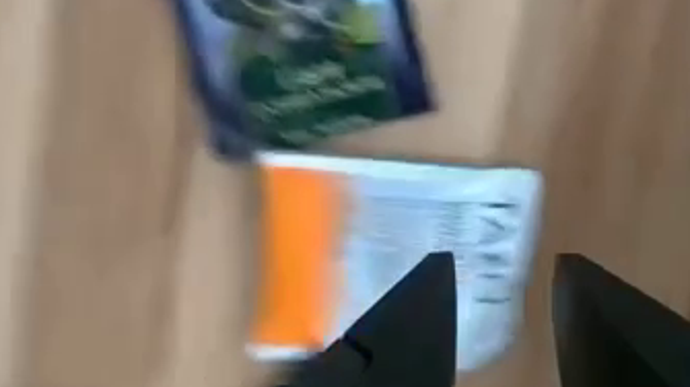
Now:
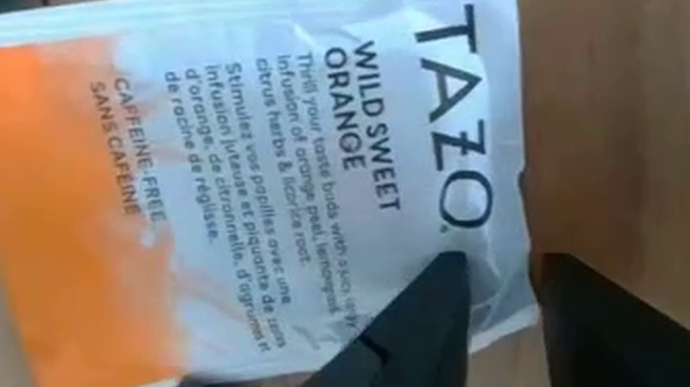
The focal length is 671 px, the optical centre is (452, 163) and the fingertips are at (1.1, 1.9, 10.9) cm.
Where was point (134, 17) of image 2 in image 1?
[363, 165]
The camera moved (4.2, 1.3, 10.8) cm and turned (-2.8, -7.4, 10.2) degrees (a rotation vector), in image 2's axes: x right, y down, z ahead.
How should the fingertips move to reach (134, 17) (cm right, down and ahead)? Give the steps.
Match in image 1: (363, 165)
Lens distortion: small
Corrected for the turn = (363, 165) rotated by (2.8, 7.4, -10.2) degrees = (449, 140)
Parallax in x = 449 - 134 = 315 px
Pixels from centre = 449 - 452 = -3 px
Depth = (focal length · move right - pixels from centre · move ahead) / parallax = (671 · 4.2 - (-3) · 10.8) / 315 = (2818.2 - (-32.4)) / 315 = 2850.6 / 315 = 9.0 cm
Right of the camera = (x - centre x) · depth / focal length = (134 - 452) · 9.0 / 671 = -4.3 cm
Down from the camera = (y - centre y) · depth / focal length = (17 - 163) · 9.0 / 671 = -2.0 cm
Offset = (right, down, depth) - fingertips = (-4.3, -2.0, 9.0) - (1.1, 1.9, 10.9) = (-5.4, -3.9, -1.9) cm
Would the fingertips close on that exact spot? no
